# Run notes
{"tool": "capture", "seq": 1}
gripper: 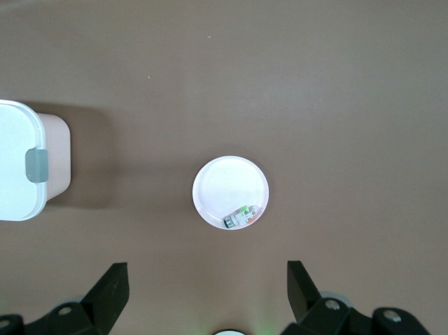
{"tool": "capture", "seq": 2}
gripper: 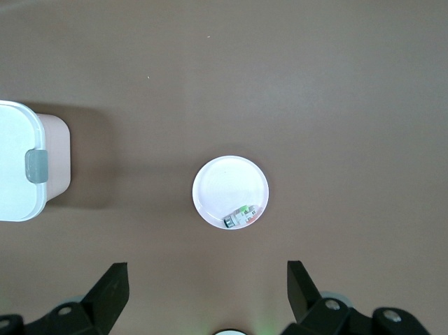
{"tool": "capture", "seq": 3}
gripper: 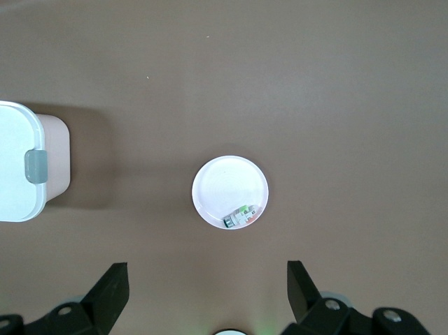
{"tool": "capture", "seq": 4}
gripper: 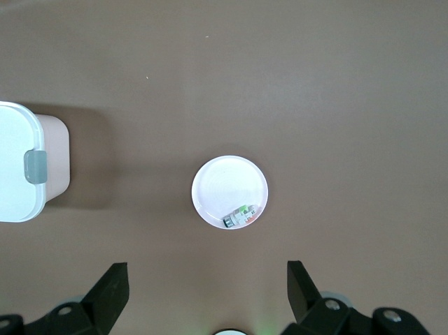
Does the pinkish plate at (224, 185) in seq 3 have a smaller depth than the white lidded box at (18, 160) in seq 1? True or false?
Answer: false
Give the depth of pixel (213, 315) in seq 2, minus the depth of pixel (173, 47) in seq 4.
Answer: 116 mm
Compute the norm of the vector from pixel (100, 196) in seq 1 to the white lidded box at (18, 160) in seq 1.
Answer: 206 mm
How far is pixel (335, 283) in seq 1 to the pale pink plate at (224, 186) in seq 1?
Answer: 394 mm
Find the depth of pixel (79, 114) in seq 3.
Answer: 650 mm
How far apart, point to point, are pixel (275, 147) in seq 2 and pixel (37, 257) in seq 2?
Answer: 691 mm
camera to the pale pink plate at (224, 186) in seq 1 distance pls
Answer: 667 mm
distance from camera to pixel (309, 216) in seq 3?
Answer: 680 mm
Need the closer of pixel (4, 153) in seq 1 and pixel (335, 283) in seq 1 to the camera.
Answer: pixel (4, 153) in seq 1
